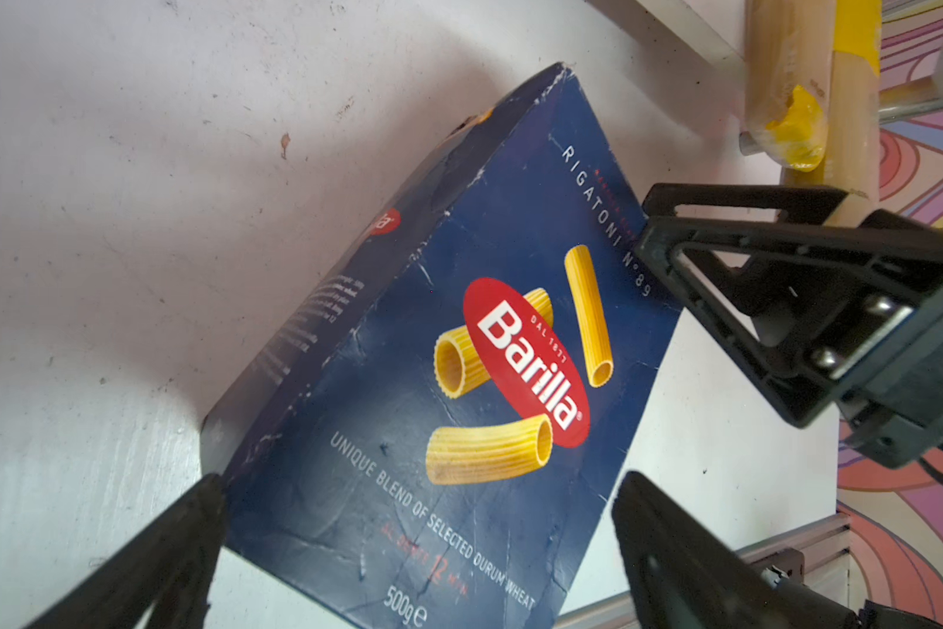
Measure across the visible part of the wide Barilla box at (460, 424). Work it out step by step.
True size ~ 20.1 cm
Edges: (313, 598), (641, 211)
Apparent size = sqrt((641 - 313)**2 + (598 - 211)**2) = 507 px
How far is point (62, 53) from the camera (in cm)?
13.8
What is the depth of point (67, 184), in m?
0.139
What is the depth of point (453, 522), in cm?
13.5
